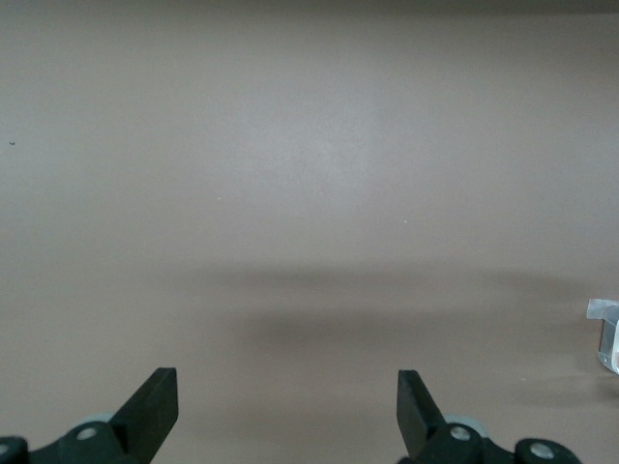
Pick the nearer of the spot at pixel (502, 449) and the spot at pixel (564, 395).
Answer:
the spot at pixel (502, 449)
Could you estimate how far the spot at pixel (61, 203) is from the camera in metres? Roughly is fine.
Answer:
approx. 0.55 metres
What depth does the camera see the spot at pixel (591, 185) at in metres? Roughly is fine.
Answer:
approx. 0.55 metres
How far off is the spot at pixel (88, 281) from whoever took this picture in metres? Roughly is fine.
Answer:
approx. 0.56 metres
